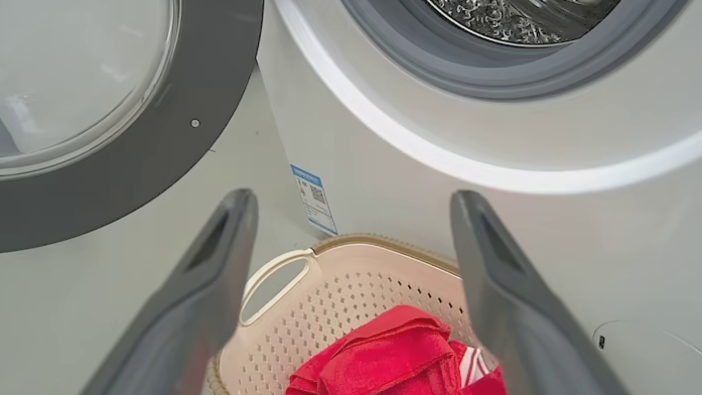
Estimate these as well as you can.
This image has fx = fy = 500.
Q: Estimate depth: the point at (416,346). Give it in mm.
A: about 415 millimetres
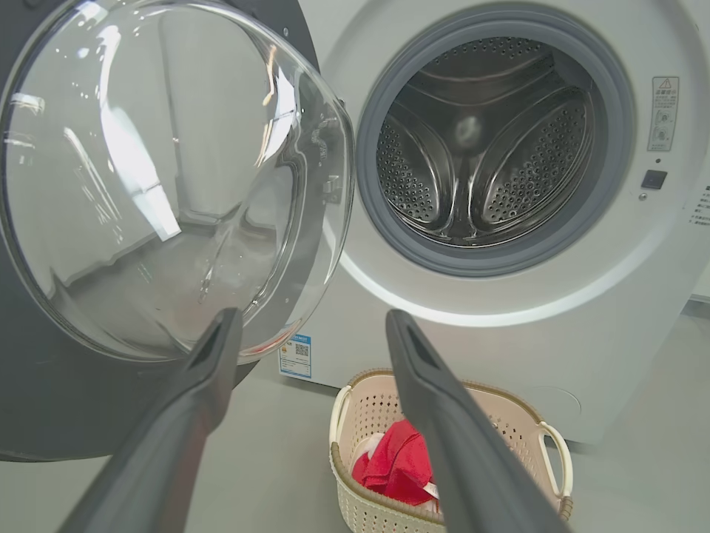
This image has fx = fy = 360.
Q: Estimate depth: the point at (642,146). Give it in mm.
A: about 402 millimetres
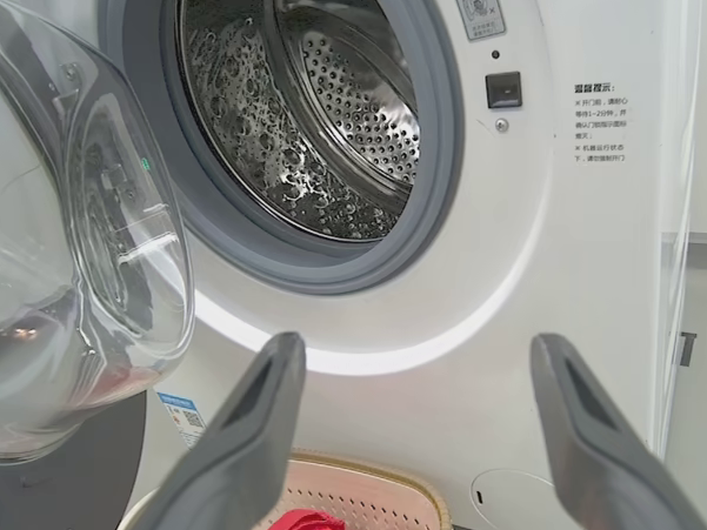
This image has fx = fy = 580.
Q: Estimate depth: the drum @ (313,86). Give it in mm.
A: about 769 millimetres
